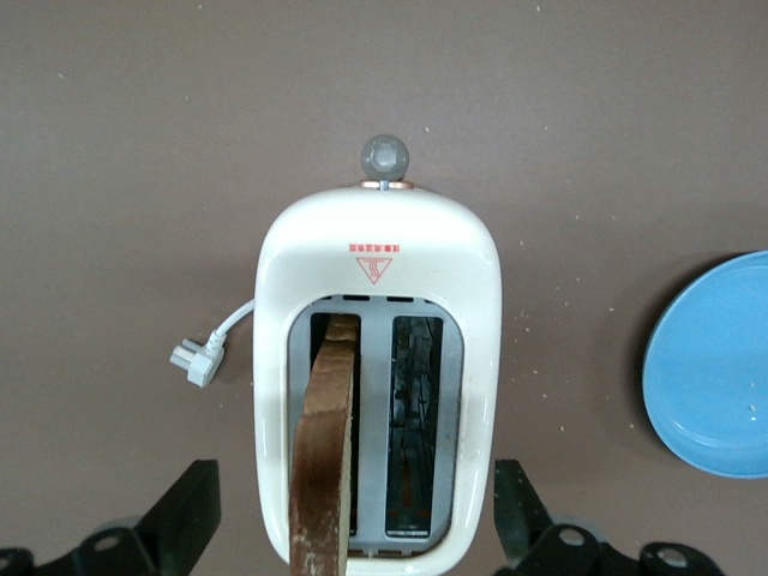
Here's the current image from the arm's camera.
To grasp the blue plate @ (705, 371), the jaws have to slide right.
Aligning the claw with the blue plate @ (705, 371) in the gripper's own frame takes 28.4 cm right and 2.6 cm down.
